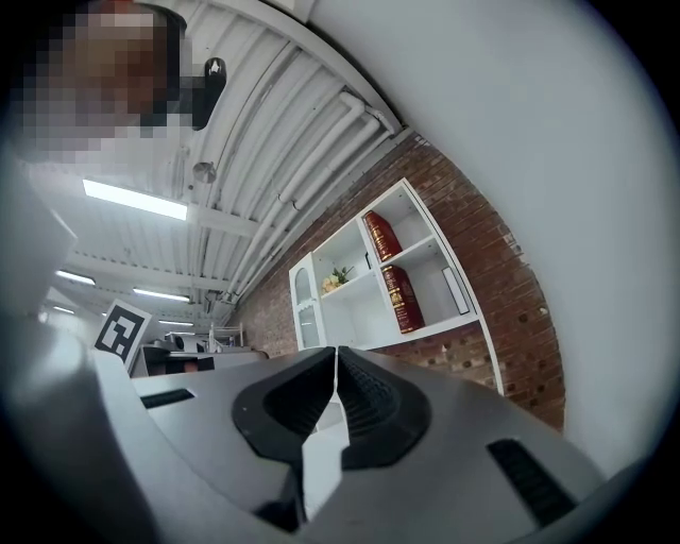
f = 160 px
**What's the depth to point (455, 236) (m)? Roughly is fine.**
0.73

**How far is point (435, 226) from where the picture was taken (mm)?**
538

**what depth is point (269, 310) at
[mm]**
2202

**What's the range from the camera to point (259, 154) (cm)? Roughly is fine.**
120

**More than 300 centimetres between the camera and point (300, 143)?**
no

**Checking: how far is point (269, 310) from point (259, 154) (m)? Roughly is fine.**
1.97

